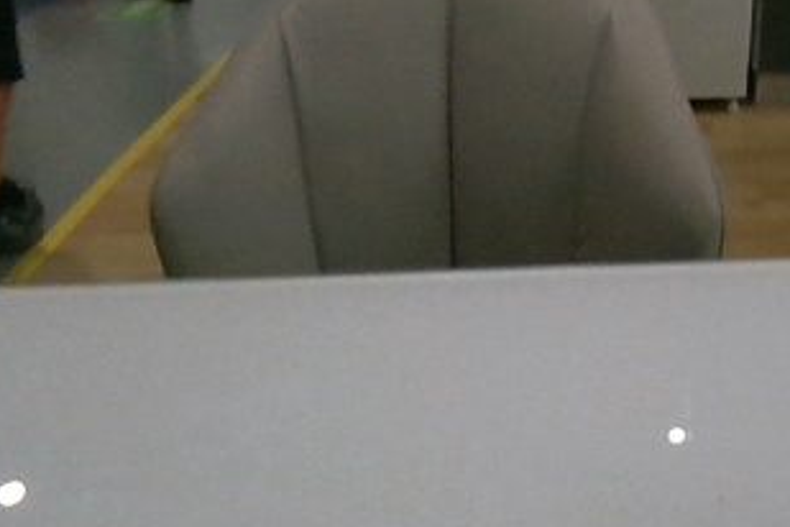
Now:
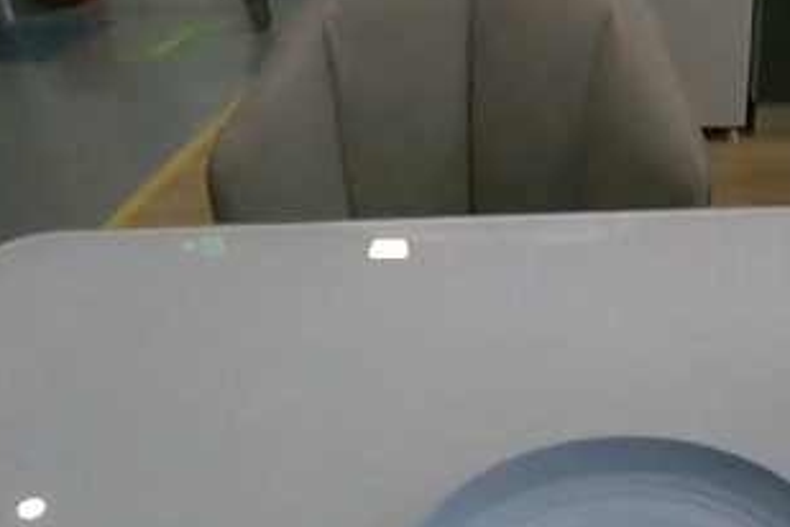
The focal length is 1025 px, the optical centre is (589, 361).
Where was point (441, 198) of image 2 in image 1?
[418, 227]
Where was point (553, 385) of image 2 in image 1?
[542, 518]
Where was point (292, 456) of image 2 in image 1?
out of view
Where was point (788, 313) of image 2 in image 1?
out of view
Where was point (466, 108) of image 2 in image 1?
[445, 128]
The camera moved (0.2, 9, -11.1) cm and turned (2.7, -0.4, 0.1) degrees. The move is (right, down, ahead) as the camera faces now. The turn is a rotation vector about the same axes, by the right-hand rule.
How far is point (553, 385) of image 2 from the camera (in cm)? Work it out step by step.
In image 1: (542, 518)
Lens distortion: small
With the camera's turn undone = (542, 518) rotated by (-2.7, 0.4, -0.1) degrees = (549, 568)
Disparity in y = 568 - 385 = 183 px
Pixels from centre = 568 - 361 = 207 px
Depth = (focal length · move down - pixels from centre · move ahead) / disparity = (1025 · 9 - 207 · (-11.1)) / 183 = (9225 - (-2297.7)) / 183 = 11522.7 / 183 = 63.0 cm
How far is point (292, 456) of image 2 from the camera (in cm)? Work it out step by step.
In image 1: out of view, so can't triangulate
Depth by eye ≈ 56.1 cm
